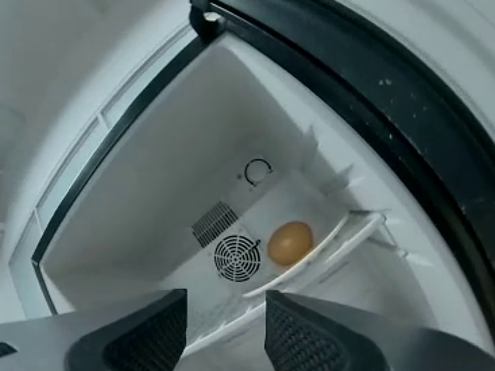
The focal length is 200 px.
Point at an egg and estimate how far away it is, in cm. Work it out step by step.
Position in the image: (290, 243)
Opposite edges: (268, 257), (311, 230)
Size in the image = √((311 − 268)² + (257 − 230)²) = 51 px
Real size ≈ 5.3 cm
Depth = focal length × real size ÷ size in the image = 200 × 5.3 ÷ 51 = 20.8 cm
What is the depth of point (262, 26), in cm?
9.6
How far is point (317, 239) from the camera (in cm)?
29.0
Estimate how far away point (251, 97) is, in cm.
19.5
